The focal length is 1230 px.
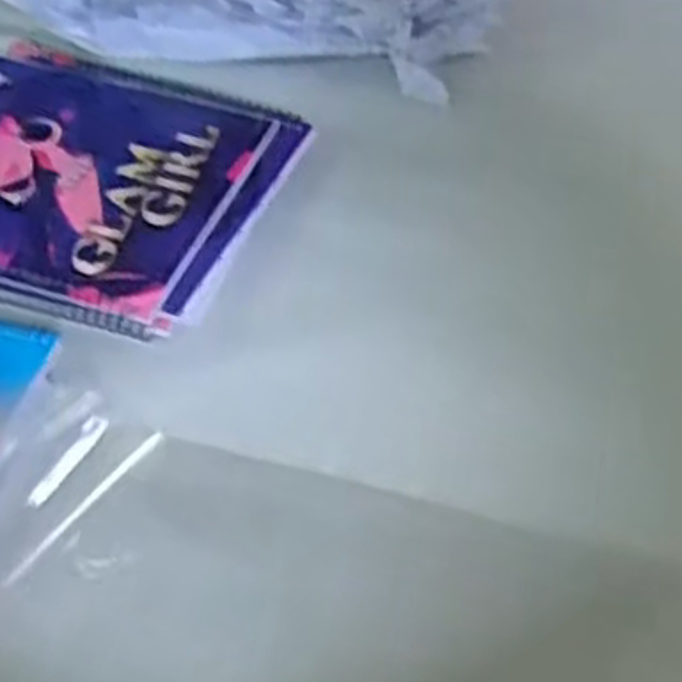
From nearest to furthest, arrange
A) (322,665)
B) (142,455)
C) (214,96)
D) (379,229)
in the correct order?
(322,665) < (142,455) < (379,229) < (214,96)

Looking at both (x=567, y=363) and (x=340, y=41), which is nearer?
(x=567, y=363)

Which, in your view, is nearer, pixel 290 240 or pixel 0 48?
pixel 290 240

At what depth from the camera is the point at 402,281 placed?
0.59 meters

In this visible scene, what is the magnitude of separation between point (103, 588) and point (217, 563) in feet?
0.15

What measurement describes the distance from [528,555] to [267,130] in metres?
0.27

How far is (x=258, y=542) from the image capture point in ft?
1.72

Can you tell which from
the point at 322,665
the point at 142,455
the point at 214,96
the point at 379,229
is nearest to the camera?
the point at 322,665

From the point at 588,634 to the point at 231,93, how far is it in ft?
1.18

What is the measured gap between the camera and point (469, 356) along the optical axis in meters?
0.57

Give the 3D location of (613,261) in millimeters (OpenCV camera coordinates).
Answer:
(136, -39, 607)

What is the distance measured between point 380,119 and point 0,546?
12.01 inches

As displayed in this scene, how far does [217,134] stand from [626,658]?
0.34 meters

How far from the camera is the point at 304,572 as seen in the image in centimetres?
51.4

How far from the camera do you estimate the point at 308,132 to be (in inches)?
25.73

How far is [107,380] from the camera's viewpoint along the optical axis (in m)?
0.57

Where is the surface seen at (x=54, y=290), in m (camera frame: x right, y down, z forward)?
(-0.138, -0.025, 0.594)

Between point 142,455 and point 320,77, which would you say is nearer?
point 142,455

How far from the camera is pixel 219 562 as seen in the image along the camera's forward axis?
0.52 meters

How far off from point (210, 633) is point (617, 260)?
0.27 meters

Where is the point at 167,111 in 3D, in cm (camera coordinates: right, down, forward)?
(-9.5, -12.7, 67.5)

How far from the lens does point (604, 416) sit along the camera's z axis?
544mm

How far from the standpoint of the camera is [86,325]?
597 millimetres
